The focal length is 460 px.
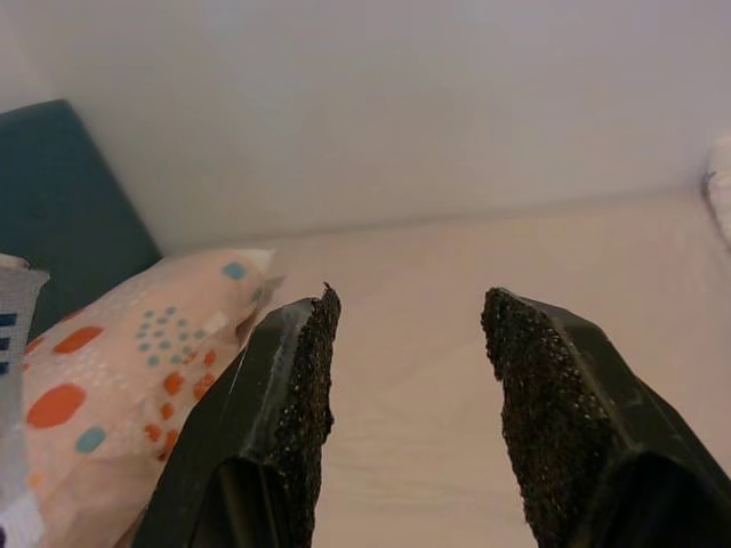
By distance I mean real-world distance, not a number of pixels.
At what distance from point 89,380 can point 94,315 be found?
0.524 feet

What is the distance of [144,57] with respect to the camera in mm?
937

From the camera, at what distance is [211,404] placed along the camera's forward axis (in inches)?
2.66

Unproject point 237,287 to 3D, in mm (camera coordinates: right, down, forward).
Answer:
(-216, 27, 789)

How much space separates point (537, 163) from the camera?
0.855 meters

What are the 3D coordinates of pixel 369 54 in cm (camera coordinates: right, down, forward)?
(1.0, -39.2, 83.1)

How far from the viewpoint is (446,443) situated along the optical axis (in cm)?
50.4

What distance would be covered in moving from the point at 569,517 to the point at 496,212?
0.882 m

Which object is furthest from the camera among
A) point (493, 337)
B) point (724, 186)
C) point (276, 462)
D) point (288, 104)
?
point (288, 104)

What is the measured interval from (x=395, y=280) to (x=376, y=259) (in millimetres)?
86

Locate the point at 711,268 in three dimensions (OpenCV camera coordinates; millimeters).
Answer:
(472, -4, 626)

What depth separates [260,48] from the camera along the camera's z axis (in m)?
0.869

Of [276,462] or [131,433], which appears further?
[131,433]

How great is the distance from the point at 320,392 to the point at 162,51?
40.61 inches

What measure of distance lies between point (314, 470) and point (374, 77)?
33.95 inches

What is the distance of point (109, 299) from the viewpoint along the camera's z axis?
29.57 inches

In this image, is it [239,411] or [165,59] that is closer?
[239,411]

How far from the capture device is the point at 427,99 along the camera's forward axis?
2.769ft

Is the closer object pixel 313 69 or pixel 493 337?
pixel 493 337

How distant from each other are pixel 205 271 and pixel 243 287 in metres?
0.069

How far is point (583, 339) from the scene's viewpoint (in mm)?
74

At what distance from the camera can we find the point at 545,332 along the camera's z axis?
0.259 feet

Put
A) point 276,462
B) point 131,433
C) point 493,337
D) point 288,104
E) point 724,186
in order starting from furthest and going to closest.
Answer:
point 288,104
point 724,186
point 131,433
point 493,337
point 276,462
